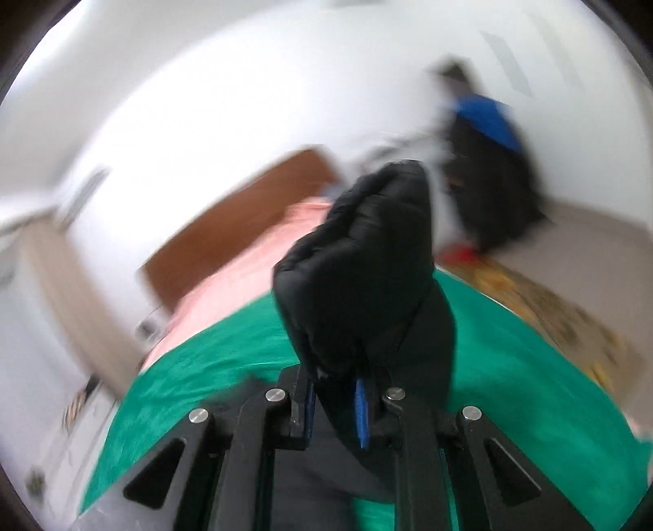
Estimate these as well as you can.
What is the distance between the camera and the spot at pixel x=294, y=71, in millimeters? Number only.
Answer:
1461
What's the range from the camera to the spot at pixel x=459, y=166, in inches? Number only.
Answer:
48.0
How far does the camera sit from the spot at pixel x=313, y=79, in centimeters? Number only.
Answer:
151.2
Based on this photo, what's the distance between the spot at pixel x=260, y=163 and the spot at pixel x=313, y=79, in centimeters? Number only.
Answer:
81.8
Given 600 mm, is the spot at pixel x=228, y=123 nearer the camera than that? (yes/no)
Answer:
No.
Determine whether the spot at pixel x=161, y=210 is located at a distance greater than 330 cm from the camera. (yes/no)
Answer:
No.
